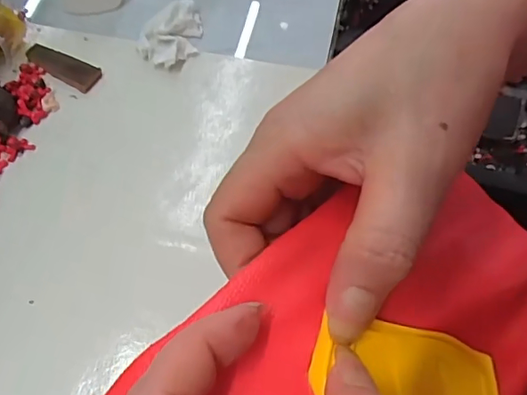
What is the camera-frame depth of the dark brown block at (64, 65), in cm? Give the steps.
Edges: (28, 49), (96, 83)
Real size parallel to the image plane ≈ 4.7 cm
Size in the image = √((96 - 28)² + (83 - 49)²) = 76 px
Focal length ≈ 520 px
Distance from the camera = focal length × real size / size in the image = 520 × 4.7 / 76 = 32.2 cm
